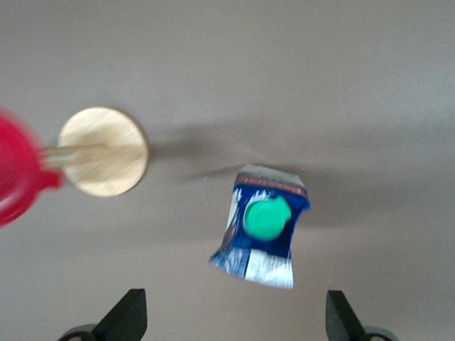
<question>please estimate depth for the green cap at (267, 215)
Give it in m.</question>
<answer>approximately 0.237 m</answer>
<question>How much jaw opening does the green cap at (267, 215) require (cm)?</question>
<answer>approximately 3.6 cm</answer>
